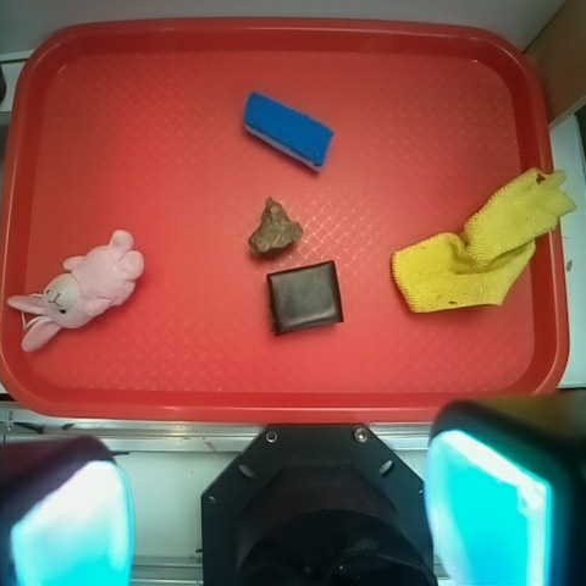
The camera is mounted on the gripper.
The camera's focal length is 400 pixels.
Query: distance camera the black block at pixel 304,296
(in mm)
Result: 288 mm
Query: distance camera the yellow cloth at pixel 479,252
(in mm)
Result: 296 mm
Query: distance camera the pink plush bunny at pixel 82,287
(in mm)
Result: 280 mm
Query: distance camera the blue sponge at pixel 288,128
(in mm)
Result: 308 mm
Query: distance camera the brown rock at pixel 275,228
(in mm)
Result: 295 mm
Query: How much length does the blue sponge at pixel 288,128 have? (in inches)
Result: 2.8 in
